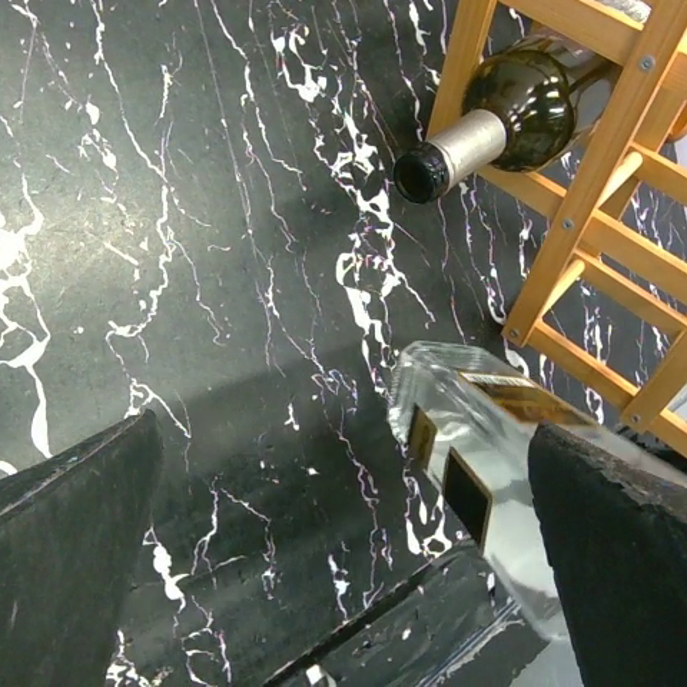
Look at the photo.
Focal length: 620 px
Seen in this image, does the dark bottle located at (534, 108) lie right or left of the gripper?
right
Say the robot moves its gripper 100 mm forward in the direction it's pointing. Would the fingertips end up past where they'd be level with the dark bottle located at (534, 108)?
no
